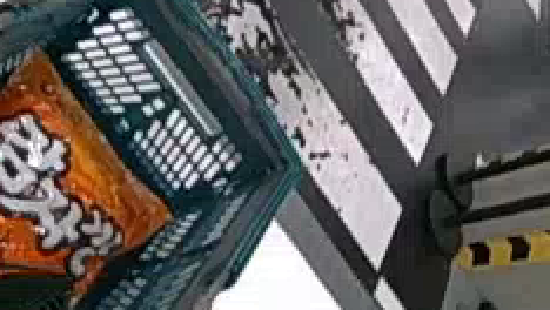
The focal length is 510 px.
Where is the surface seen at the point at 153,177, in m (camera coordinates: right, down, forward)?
(-0.109, 0.020, 0.460)

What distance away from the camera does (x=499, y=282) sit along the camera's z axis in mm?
2588

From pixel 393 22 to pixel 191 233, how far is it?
2712mm

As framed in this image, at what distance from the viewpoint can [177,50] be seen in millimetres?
366

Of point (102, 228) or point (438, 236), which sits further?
point (438, 236)

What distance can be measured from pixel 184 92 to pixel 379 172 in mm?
1960

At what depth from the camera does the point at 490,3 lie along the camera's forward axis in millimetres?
4597

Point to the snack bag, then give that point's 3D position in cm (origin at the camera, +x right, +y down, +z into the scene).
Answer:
[1, 198], at (-16.5, 2.6, 30.4)

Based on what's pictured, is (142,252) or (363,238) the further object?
(363,238)

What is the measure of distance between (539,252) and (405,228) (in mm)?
637

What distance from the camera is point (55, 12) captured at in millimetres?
285

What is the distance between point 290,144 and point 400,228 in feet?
6.575

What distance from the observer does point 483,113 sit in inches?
139.60

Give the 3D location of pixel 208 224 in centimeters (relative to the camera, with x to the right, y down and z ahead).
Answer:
(-5.3, 5.4, 40.2)

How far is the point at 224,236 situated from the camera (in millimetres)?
346

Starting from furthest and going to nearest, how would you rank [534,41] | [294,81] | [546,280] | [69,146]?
1. [534,41]
2. [546,280]
3. [294,81]
4. [69,146]

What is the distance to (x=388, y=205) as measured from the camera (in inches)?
89.57

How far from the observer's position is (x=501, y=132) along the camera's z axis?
3735mm
